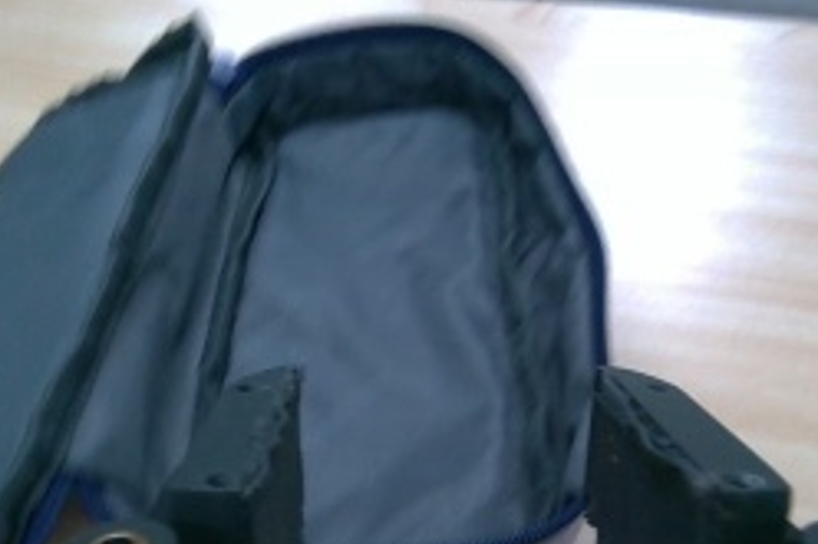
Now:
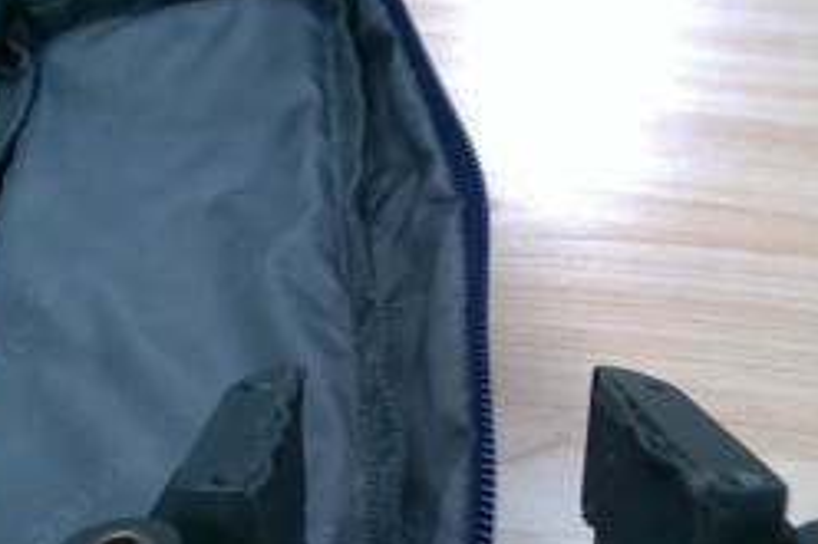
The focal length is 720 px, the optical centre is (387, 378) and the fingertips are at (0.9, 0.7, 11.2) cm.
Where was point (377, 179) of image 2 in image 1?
[522, 239]
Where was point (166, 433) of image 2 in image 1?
[376, 395]
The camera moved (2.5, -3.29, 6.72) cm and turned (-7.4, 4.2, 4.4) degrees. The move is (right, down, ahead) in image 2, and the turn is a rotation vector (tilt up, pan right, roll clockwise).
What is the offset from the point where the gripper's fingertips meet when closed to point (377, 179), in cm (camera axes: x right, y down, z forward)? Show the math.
In image 1: (522, 239)
Lens distortion: small
Without the rotation = (522, 239) rotated by (7.4, -4.2, -4.4) degrees = (457, 133)
Parallax in x = 457 - 377 = 80 px
Pixels from centre = 457 - 387 = 70 px
Depth = (focal length × move right - pixels from centre × move ahead) / parallax = (720 × 2.5 - 70 × 6.72) / 80 = (1800 - 470.4) / 80 = 1329.6 / 80 = 16.6 cm
Right of the camera = (x - centre x) × depth / focal length = (377 - 387) × 16.6 / 720 = -0.2 cm
Down from the camera = (y - centre y) × depth / focal length = (179 - 378) × 16.6 / 720 = -4.6 cm
Offset = (right, down, depth) - fingertips = (-0.2, -4.6, 16.6) - (0.9, 0.7, 11.2) = (-1.1, -5.3, 5.4) cm
Between the fingers? no
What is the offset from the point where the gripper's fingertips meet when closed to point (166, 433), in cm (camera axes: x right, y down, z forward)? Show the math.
In image 1: (376, 395)
Lens distortion: small
Without the rotation = (376, 395) rotated by (7.4, -4.2, -4.4) degrees = (321, 305)
Parallax in x = 321 - 166 = 155 px
Pixels from centre = 321 - 387 = -66 px
Depth = (focal length × move right - pixels from centre × move ahead) / parallax = (720 × 2.5 - (-66) × 6.72) / 155 = (1800 - (-443.52)) / 155 = 2243.52 / 155 = 14.5 cm
Right of the camera = (x - centre x) × depth / focal length = (166 - 387) × 14.5 / 720 = -4.5 cm
Down from the camera = (y - centre y) × depth / focal length = (433 - 378) × 14.5 / 720 = 1.1 cm
Offset = (right, down, depth) - fingertips = (-4.5, 1.1, 14.5) - (0.9, 0.7, 11.2) = (-5.4, 0.4, 3.3) cm
Between the fingers? no
